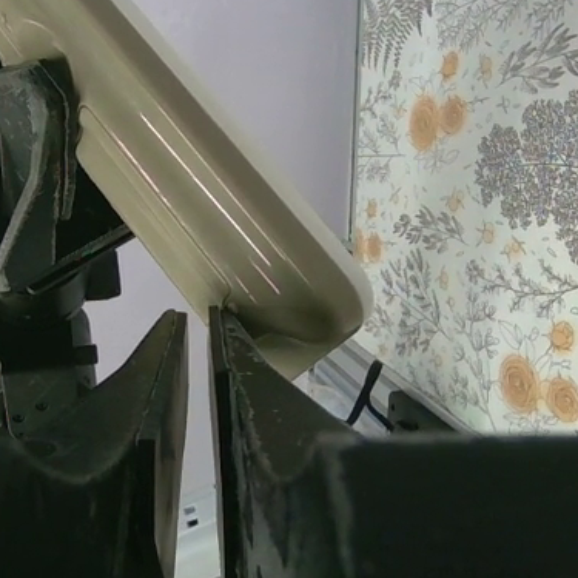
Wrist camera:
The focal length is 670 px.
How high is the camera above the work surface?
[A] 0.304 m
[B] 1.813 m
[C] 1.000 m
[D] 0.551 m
[A]

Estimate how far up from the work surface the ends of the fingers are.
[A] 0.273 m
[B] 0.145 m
[A]

